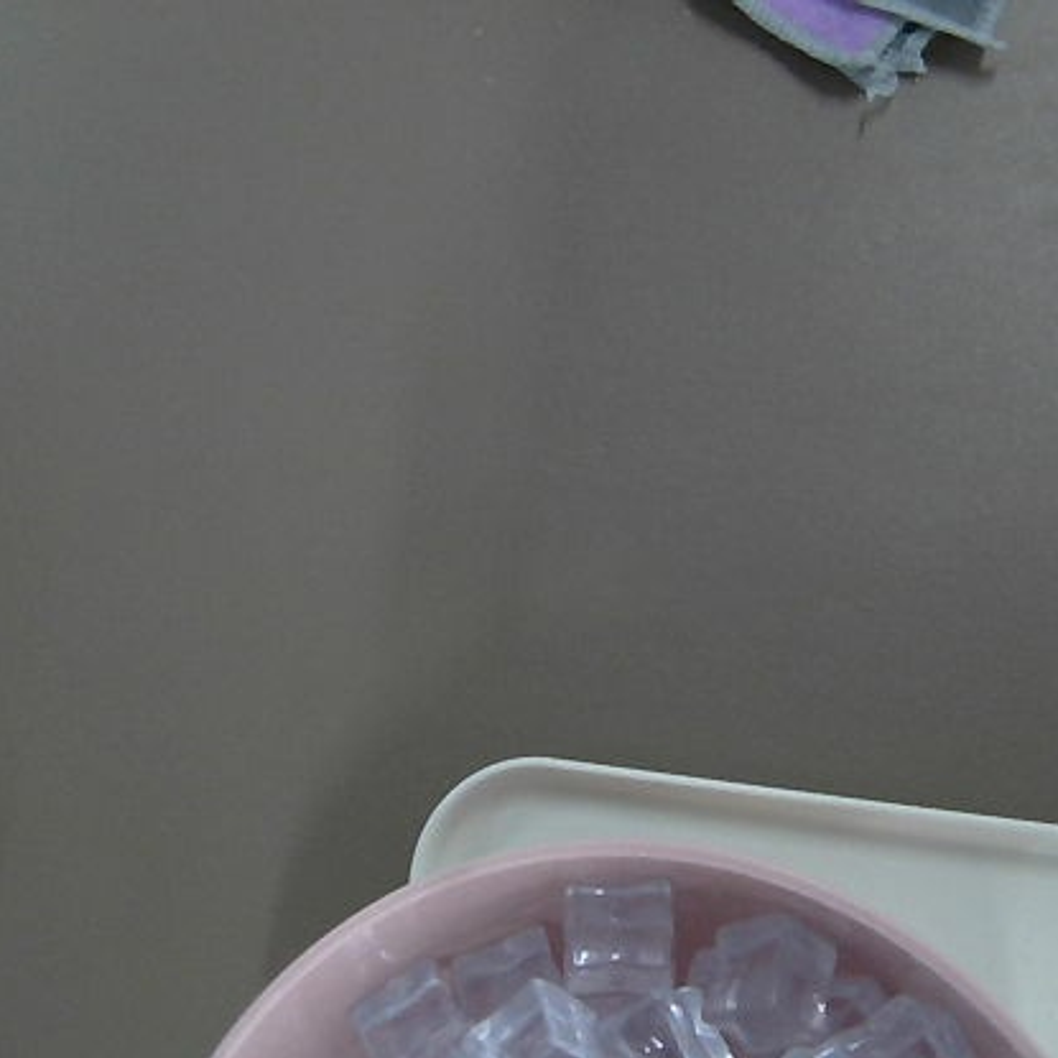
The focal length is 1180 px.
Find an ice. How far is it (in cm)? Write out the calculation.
Pixel: (411, 1021)
Opposite edges: (370, 1056), (453, 1001)
Apparent size = sqrt((453 - 370)^2 + (1056 - 1001)^2) = 100 px
Real size ≈ 2.3 cm
Distance = focal length * real size / apparent size = 1180 * 2.3 / 100 = 27.1 cm
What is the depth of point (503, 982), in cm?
27.4
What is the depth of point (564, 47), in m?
0.374
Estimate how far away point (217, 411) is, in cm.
37.4
